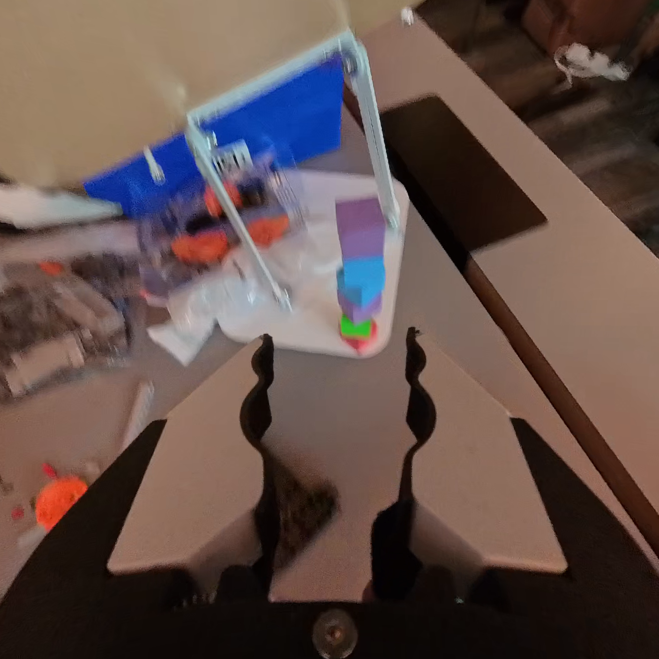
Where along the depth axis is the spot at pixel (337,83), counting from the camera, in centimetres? 42.5
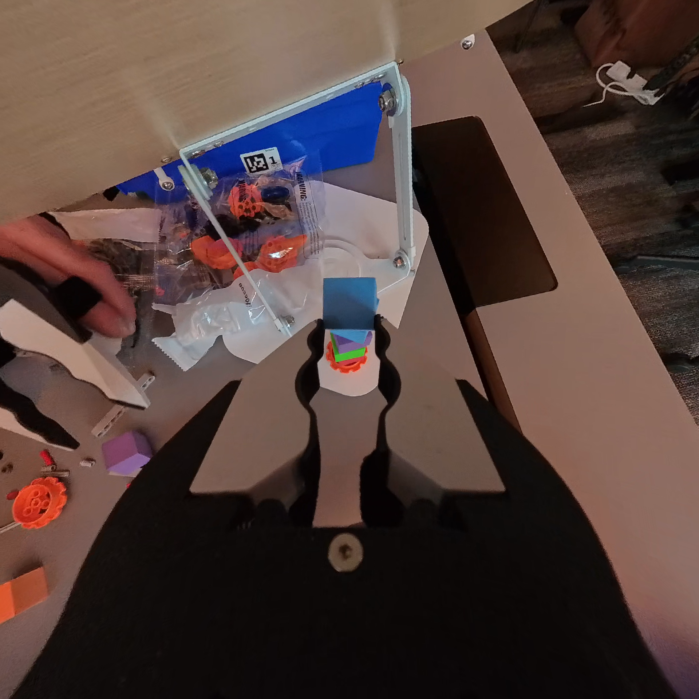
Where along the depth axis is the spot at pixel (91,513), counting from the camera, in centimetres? 26.0
